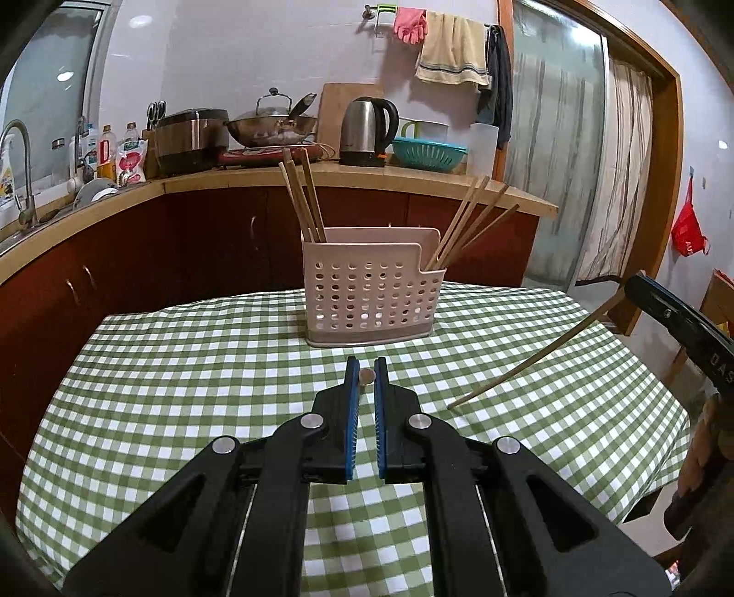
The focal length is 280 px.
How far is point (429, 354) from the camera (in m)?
0.372
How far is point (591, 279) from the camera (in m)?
1.580
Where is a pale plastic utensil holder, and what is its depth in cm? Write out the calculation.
Position in the image: (368, 289)
Opposite edges: (305, 288), (442, 282)
Apparent size = √((442 - 305)² + (288 - 282)²) = 137 px
Physical size ≈ 17.7 cm
Depth = focal length · physical size / apparent size = 280 · 17.7 / 137 = 36.2 cm
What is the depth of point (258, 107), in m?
0.656
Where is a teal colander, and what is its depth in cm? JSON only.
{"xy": [421, 154], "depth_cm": 84.7}
